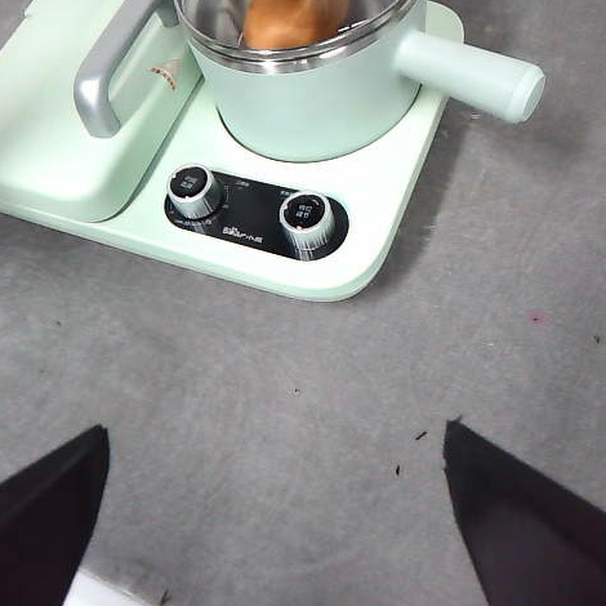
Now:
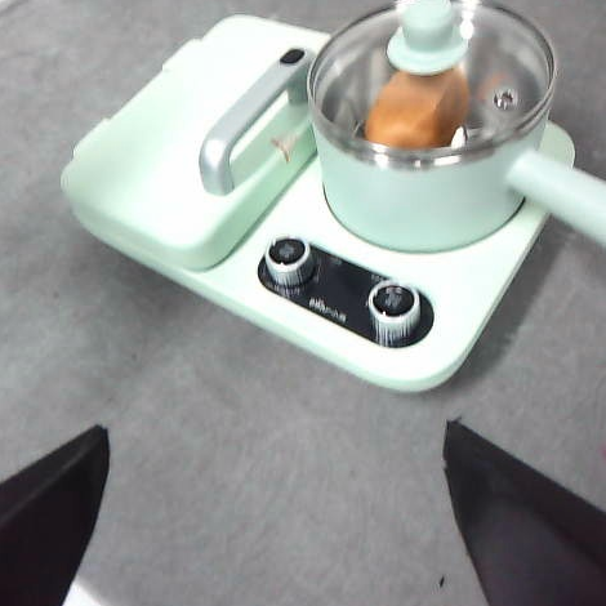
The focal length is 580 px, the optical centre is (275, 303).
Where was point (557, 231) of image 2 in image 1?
[460, 113]
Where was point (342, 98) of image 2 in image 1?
[217, 11]
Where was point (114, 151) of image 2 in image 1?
out of view
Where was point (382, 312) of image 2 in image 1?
[296, 226]
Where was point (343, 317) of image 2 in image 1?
[259, 239]
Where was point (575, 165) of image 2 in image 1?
[466, 43]
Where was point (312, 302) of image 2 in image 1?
[225, 230]
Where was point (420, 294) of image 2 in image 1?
[331, 200]
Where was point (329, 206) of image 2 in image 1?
[226, 127]
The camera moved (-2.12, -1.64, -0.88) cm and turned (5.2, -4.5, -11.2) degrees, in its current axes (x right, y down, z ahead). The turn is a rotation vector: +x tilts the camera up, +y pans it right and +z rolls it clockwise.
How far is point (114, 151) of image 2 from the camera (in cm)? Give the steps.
Same point in image 1: out of view, so can't triangulate
Depth ≈ 48.2 cm
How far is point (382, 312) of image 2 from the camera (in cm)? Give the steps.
Same point in image 1: (296, 226)
Lens distortion: small
Without the rotation = (296, 226) rotated by (-5.2, 4.5, 11.2) degrees = (351, 288)
Disparity in x = 351 − 382 = -31 px
Pixels from centre = 351 − 275 = 76 px
Depth = (focal length × move right − pixels from centre × move ahead) ÷ disparity = (580 × (-2.12) − 76 × (-0.88)) ÷ (-31) = (-1229.6 − (-66.88)) ÷ (-31) = -1162.72 ÷ (-31) = 37.5 cm
